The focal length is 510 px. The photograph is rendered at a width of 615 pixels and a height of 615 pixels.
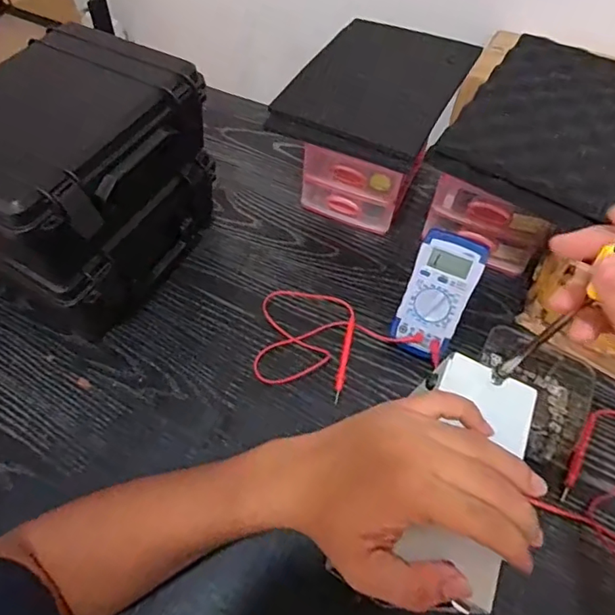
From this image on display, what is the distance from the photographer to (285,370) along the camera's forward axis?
59.7 cm

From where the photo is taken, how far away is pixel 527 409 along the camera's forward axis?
0.38 meters

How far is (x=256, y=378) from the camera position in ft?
1.95

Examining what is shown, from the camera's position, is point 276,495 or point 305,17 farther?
point 305,17

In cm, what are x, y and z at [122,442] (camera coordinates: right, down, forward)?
(-20.4, 14.5, 55.7)

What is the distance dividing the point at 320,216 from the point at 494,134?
25.3cm

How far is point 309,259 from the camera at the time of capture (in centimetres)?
68.5

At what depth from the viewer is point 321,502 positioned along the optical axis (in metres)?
0.34

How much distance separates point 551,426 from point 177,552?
39.7 centimetres

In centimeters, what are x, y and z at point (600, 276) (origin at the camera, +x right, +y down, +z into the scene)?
(13.5, -1.7, 25.9)

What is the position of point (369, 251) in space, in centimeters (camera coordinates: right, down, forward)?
(8.0, -8.0, 69.7)

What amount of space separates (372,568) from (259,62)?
145.2cm

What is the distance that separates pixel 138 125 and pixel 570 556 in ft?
1.85

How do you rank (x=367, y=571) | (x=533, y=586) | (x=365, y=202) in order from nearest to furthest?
(x=367, y=571), (x=533, y=586), (x=365, y=202)

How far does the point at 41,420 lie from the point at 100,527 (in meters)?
0.21

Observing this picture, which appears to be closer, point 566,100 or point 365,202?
point 566,100

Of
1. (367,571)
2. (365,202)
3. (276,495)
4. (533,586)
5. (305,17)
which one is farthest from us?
(305,17)

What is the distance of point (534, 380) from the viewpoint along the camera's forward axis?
0.61m

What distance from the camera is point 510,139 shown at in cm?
56.5

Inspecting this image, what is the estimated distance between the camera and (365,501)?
12.92 inches

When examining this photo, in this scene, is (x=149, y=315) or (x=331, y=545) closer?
(x=331, y=545)

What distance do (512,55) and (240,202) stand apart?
397 mm

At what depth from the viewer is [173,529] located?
38.0 cm
